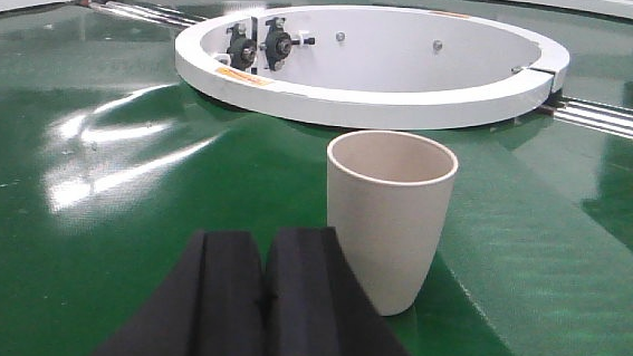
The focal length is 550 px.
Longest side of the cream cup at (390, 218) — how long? 4.6 in.
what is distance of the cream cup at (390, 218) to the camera 12.2 in.
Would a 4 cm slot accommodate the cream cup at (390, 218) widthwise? Nope.
